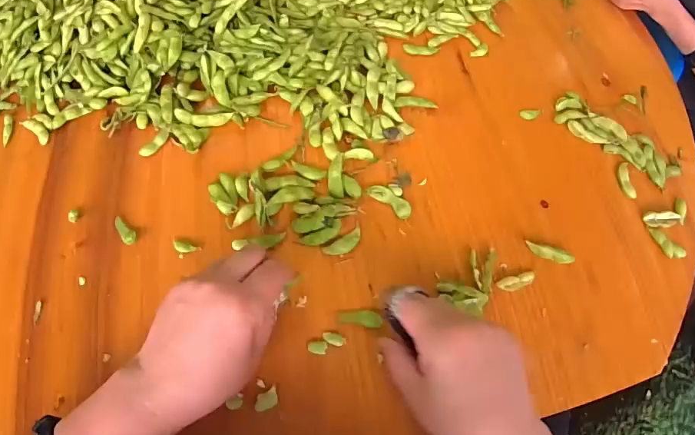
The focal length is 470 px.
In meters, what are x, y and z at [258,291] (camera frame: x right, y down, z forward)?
(-0.055, 0.046, 0.290)

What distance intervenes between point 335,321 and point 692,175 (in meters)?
0.45

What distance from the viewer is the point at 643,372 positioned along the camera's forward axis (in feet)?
1.15

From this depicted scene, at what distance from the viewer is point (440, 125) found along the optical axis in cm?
46.4

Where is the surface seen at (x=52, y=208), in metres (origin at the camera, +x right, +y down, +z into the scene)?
(-0.290, -0.003, 0.400)

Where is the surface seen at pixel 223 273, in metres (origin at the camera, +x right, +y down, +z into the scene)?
(-0.080, 0.037, 0.296)

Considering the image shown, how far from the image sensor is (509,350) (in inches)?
10.56

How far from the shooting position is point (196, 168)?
426 millimetres

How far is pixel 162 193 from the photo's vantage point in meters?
0.41

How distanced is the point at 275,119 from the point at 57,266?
0.26 metres

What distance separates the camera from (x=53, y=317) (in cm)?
35.1

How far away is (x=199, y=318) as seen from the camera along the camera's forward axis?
0.28 meters

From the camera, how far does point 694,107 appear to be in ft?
2.15

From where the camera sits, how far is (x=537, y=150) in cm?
45.6
